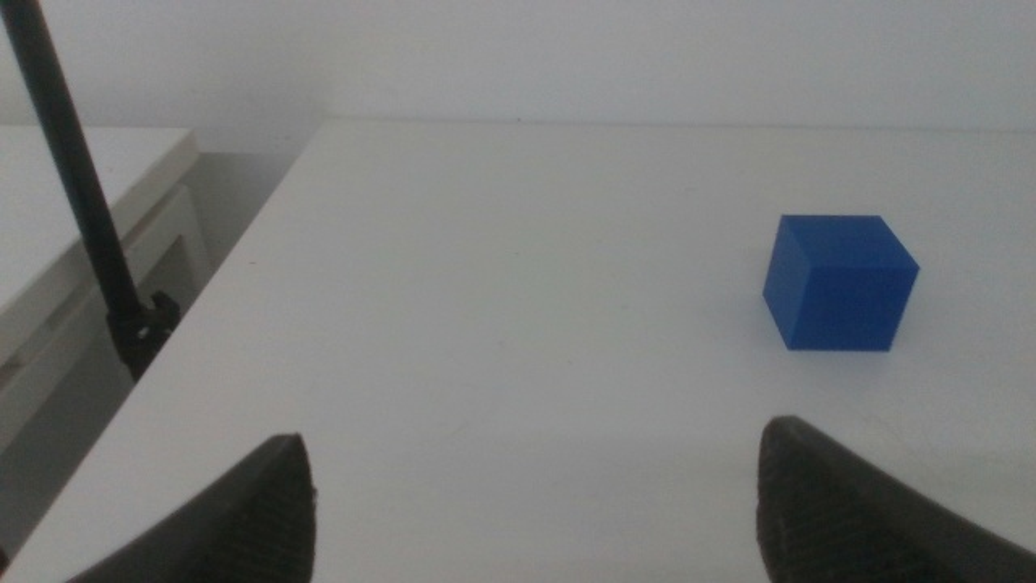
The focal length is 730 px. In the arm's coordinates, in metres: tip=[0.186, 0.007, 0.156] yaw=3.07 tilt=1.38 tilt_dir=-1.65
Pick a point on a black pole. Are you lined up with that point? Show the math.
Black pole: pixel (81, 193)
Spot straight below the gripper: below the picture
Offset right in the picture ≈ -0.246 m
Offset up in the picture ≈ 0.300 m
Picture right, in the arm's axes = (cos(yaw), sin(yaw)) = (cos(3.07), sin(3.07)) = (-0.997, 0.072)
Picture up, in the arm's axes = (-sin(yaw), cos(yaw)) = (-0.072, -0.997)
Move = offset right · picture right + offset up · picture up = -0.246 · (-0.997, 0.072) + 0.300 · (-0.072, -0.997) = (0.224, -0.317) m
Goal = tip + move = (0.186, 0.007) + (0.224, -0.317) = (0.410, -0.310) m
Distance to move = √(0.224² + (-0.317)²) = 0.388 m
Lined up (within 0.02 m)? 0.388 ≥ 0.02, so no
